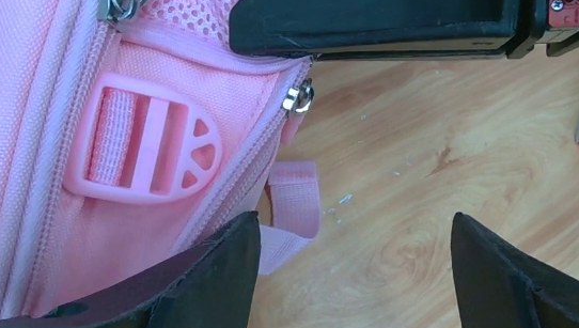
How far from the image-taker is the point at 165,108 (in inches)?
5.39

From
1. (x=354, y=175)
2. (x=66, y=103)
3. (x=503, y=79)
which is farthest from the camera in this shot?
(x=503, y=79)

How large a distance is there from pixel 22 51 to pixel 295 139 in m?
0.16

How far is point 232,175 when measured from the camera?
0.14 meters

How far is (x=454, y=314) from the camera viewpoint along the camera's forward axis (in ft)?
0.85

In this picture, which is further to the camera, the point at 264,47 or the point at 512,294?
the point at 264,47

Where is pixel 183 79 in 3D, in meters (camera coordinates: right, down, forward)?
(-0.030, -0.024, 0.140)

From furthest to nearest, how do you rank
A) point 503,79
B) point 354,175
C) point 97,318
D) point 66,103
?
point 503,79, point 354,175, point 66,103, point 97,318

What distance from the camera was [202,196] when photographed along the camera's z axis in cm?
14.5

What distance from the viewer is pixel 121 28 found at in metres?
0.13

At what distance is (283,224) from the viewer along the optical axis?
25.2cm

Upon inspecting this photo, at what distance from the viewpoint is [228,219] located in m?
0.15

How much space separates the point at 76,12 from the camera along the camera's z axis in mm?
127

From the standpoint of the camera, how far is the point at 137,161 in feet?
0.45

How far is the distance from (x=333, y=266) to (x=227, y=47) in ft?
0.49

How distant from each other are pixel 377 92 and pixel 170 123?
0.18m

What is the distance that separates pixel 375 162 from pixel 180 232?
156 millimetres

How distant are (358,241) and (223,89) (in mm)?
149

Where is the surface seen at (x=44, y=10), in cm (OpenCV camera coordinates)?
(-6.1, -3.9, 12.6)

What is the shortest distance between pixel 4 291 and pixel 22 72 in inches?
2.37

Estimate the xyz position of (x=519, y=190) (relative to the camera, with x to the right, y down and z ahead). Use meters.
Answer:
(0.157, 0.018, 0.296)

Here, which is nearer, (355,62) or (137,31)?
(137,31)

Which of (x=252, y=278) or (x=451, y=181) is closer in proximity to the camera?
(x=252, y=278)
